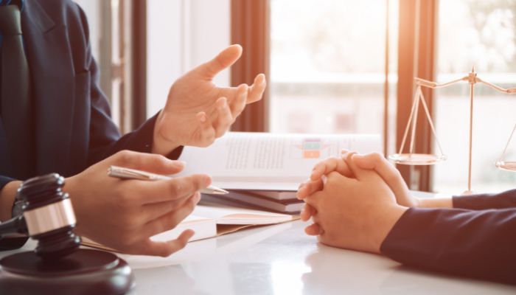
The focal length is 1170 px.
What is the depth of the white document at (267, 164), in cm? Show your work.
Opposite edges: (184, 147), (382, 151)
Real size ≈ 26.8 cm
Size in the image = √((382 − 184)² + (151 − 147)²) = 198 px
Depth = focal length × real size / size in the image = 1170 × 26.8 / 198 = 158.4 cm
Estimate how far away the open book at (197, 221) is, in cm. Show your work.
Opposite edges: (82, 243), (297, 216)
Real size ≈ 22.7 cm
Size in the image = √((297 − 82)² + (243 − 216)²) = 217 px
Depth = focal length × real size / size in the image = 1170 × 22.7 / 217 = 122.4 cm
